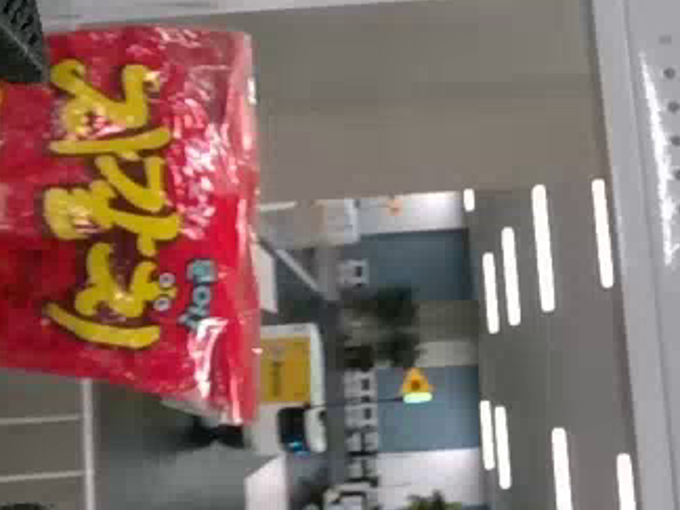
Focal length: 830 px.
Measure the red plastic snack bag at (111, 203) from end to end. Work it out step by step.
Actual size ≈ 14.5 cm
Edge pixels: (111, 30), (111, 380)
Size in the image = 380 - 30 = 350 px
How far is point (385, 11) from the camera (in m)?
1.435
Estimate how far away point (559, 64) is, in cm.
141.6
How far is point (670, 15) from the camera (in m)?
0.382
